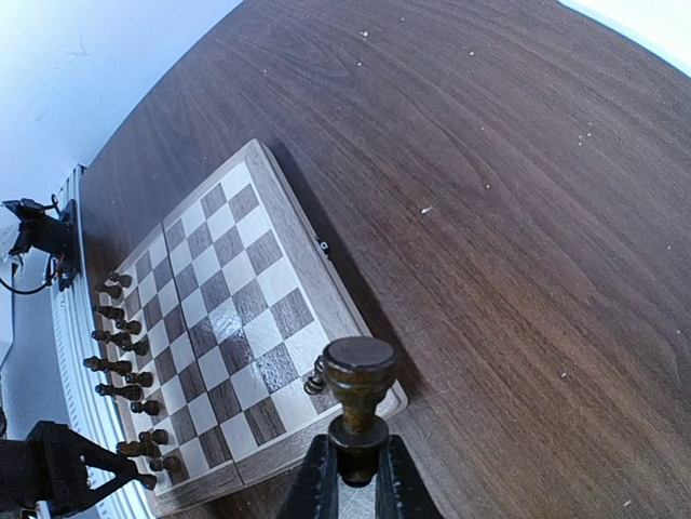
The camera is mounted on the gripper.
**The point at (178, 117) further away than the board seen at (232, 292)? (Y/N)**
Y

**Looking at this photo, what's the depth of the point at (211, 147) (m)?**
0.422 m

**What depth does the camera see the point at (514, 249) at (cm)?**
24.5 cm

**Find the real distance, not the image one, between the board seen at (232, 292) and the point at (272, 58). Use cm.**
32.5 cm

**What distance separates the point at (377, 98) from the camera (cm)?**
33.9 cm

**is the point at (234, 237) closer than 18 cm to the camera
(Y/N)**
N

